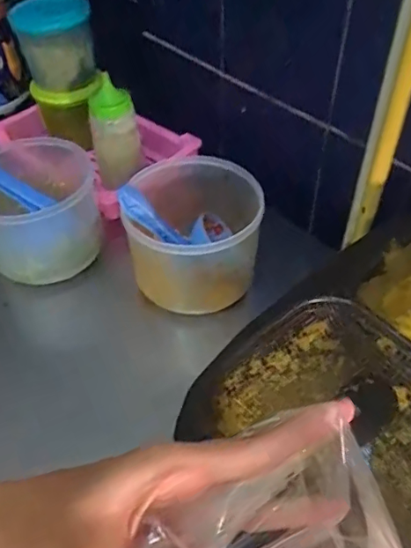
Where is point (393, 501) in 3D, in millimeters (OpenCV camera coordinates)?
(177, 214, 493)

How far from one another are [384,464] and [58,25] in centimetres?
74.7

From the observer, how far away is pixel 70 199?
637 mm

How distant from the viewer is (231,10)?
77.8 centimetres

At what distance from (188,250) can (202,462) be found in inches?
14.74

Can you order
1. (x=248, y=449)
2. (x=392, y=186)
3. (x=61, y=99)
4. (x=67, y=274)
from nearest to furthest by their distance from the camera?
(x=248, y=449)
(x=392, y=186)
(x=67, y=274)
(x=61, y=99)

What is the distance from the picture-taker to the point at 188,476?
21.8 cm

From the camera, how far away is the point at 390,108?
1.923ft

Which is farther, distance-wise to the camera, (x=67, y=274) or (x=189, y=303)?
(x=67, y=274)

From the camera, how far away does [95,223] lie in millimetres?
684

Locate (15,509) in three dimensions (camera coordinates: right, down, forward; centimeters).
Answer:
(-8.3, 10.3, 22.6)

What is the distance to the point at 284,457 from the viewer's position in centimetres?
23.0

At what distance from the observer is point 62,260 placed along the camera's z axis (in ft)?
2.328

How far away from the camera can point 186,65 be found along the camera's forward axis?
0.986 m

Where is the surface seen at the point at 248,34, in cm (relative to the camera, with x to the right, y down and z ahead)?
(6.6, -36.7, 83.7)

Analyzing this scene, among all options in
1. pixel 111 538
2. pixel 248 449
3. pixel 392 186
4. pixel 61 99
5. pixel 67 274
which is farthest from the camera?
pixel 61 99

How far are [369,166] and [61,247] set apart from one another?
1.307 feet

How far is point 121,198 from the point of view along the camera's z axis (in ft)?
1.990

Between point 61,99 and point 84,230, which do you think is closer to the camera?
point 84,230

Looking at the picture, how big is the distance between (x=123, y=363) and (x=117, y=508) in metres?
0.538

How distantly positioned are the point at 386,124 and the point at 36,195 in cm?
45.6

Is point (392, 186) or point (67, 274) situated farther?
point (67, 274)
